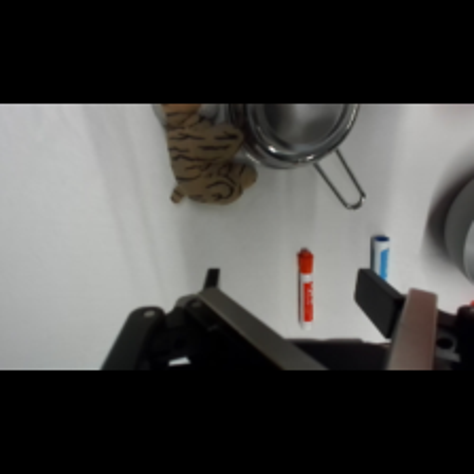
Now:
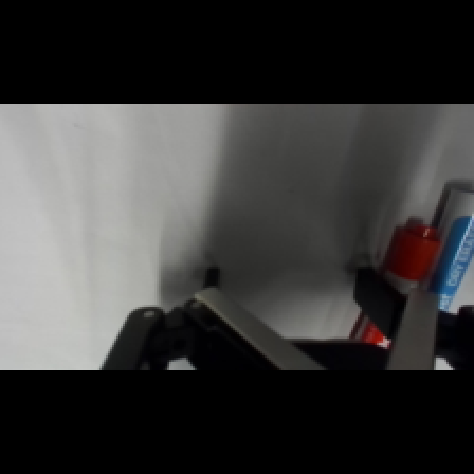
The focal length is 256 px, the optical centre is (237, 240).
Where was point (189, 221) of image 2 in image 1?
[288, 270]
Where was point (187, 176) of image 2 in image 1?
[285, 255]
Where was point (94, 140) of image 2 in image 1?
[250, 251]
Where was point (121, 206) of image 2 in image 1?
[262, 271]
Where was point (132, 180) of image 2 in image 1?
[265, 261]
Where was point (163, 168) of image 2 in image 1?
[276, 254]
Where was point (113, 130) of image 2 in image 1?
[257, 246]
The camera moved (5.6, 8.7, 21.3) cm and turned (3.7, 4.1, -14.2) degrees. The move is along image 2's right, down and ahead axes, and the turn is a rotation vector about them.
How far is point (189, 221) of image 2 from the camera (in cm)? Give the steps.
Same point in image 1: (288, 270)
Lens distortion: small
Corrected for the turn = (288, 270) rotated by (-3.7, -4.1, 14.2) degrees = (259, 296)
Parallax in y = 296 - 221 = 75 px
Pixels from centre = 296 - 240 = 56 px
Depth = (focal length · move down - pixels from centre · move ahead) / parallax = (256 · 8.7 - 56 · 21.3) / 75 = (2227.2 - 1192.8) / 75 = 1034.4 / 75 = 13.8 cm
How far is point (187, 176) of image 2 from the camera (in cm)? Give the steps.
Same point in image 1: (285, 255)
Lens distortion: small
Corrected for the turn = (285, 255) rotated by (-3.7, -4.1, 14.2) degrees = (260, 280)
Parallax in y = 280 - 176 = 104 px
Pixels from centre = 280 - 240 = 40 px
Depth = (focal length · move down - pixels from centre · move ahead) / parallax = (256 · 8.7 - 40 · 21.3) / 104 = (2227.2 - 852) / 104 = 1375.2 / 104 = 13.2 cm
